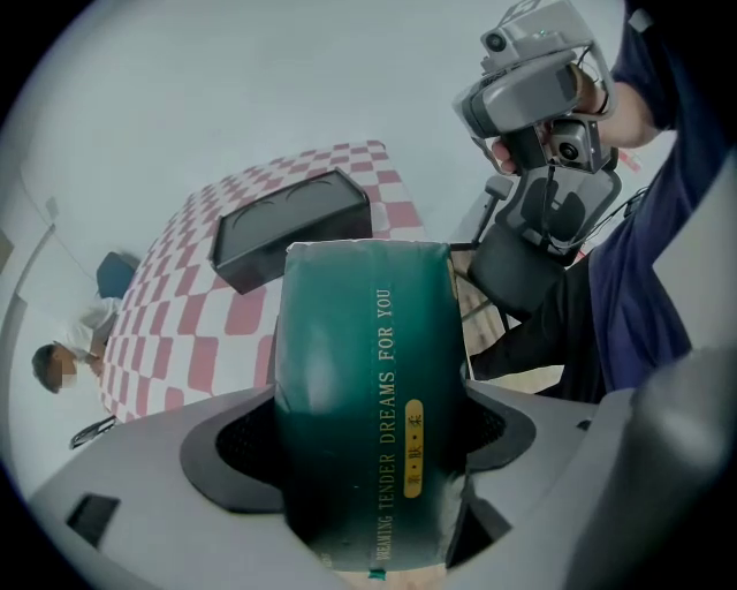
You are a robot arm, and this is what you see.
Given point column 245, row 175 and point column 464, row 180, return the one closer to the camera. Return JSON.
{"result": "point column 245, row 175"}
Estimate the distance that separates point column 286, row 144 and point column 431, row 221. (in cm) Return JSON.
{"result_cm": 85}
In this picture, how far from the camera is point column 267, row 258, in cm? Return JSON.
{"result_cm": 23}
